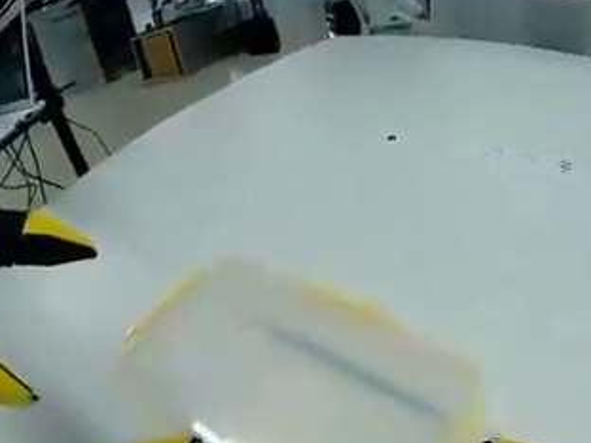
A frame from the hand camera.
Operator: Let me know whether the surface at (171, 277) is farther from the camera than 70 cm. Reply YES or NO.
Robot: NO.
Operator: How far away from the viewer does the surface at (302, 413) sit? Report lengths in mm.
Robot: Depth: 216 mm.
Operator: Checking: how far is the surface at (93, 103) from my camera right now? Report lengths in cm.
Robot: It's roughly 434.0 cm from the lens.
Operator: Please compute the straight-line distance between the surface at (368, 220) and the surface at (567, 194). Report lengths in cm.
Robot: Close to 20.0 cm.
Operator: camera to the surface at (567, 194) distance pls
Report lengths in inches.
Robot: That's 12.5 in.
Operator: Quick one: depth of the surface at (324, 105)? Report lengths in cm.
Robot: Close to 61.5 cm.
